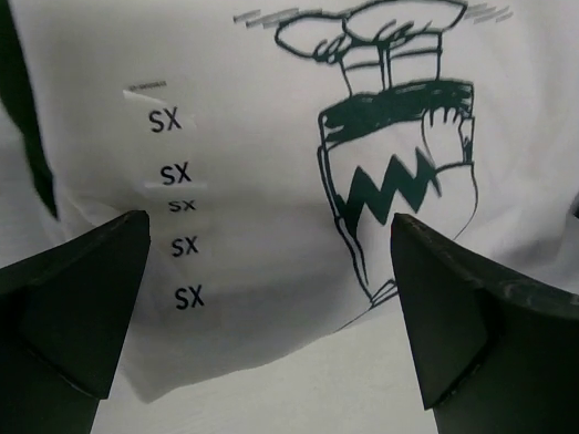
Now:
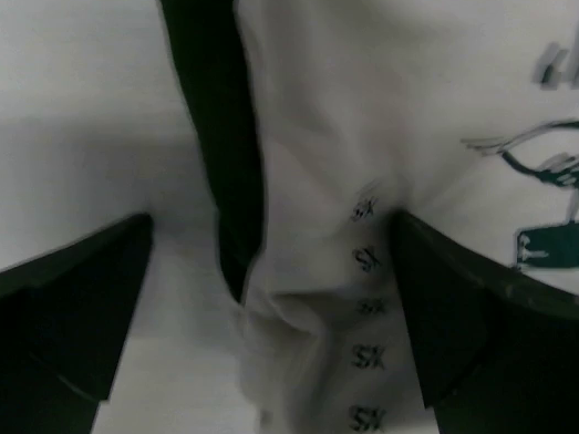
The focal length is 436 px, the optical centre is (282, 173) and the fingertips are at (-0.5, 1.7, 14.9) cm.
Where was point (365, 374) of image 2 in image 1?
[182, 260]
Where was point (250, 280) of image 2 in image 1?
[57, 192]
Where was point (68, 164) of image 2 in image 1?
out of view
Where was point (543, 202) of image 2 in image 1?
[324, 82]
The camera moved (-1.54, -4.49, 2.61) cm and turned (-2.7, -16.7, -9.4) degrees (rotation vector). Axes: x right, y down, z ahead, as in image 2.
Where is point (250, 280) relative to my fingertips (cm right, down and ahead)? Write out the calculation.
In image 1: (57, 192)
Lens distortion: small
With the camera's turn undone = (57, 192) rotated by (2.7, 16.7, 9.4) degrees = (201, 147)
Shift in y = 147 - 280 = -133 px
Pixels from centre = 147 - 173 = -26 px
Depth = (focal length * move down - pixels from centre * move ahead) / shift = (436 * (-4.49) - (-26) * 2.61) / (-133) = (-1957.64 - (-67.86)) / (-133) = -1889.78 / (-133) = 14.2 cm
Right of the camera = (x - centre x) * depth / focal length = (250 - 282) * 14.2 / 436 = -1.0 cm
Down from the camera = (y - centre y) * depth / focal length = (280 - 173) * 14.2 / 436 = 3.5 cm
From the fingertips = (right, down, depth) - fingertips = (-1.0, 3.5, 14.2) - (-0.5, 1.7, 14.9) = (-0.5, 1.8, -0.7) cm
Would the fingertips close on that exact spot? yes
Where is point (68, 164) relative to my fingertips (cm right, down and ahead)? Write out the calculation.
In image 1: out of view, so can't triangulate
Depth by eye ≈ 13.9 cm
Right of the camera = (x - centre x) * depth / focal length = (68 - 282) * 13.9 / 436 = -6.8 cm
Down from the camera = (y - centre y) * depth / focal length = (164 - 173) * 13.9 / 436 = -0.3 cm
From the fingertips = (right, down, depth) - fingertips = (-6.8, -0.3, 13.9) - (-0.5, 1.7, 14.9) = (-6.3, -2.0, -1.0) cm
Would the fingertips close on that exact spot? no
